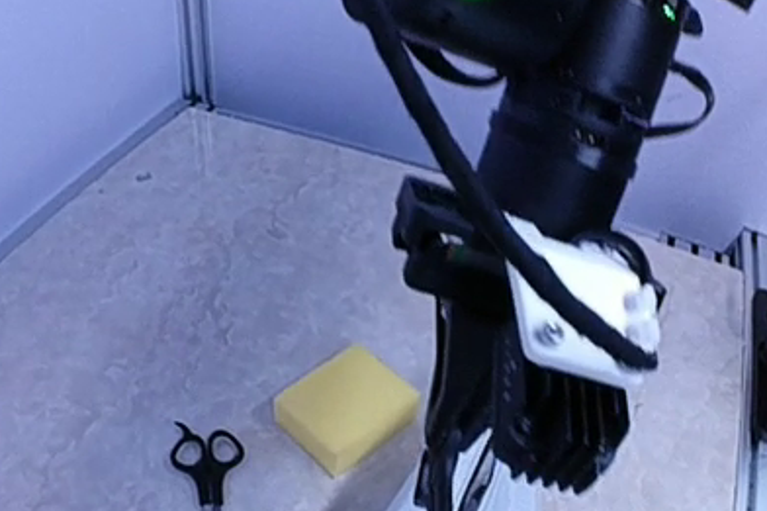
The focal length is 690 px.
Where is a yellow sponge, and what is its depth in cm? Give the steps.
Position in the image: (353, 402)
Edges: (300, 442), (391, 372)
Apparent span = √((391 − 300)² + (442 − 372)²) = 115 px
Actual span ≈ 8.6 cm
Distance from the camera = focal length × actual span / apparent span = 690 × 8.6 / 115 = 51.6 cm
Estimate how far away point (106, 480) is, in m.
0.464
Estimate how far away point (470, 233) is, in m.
0.239
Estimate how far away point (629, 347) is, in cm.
17.6
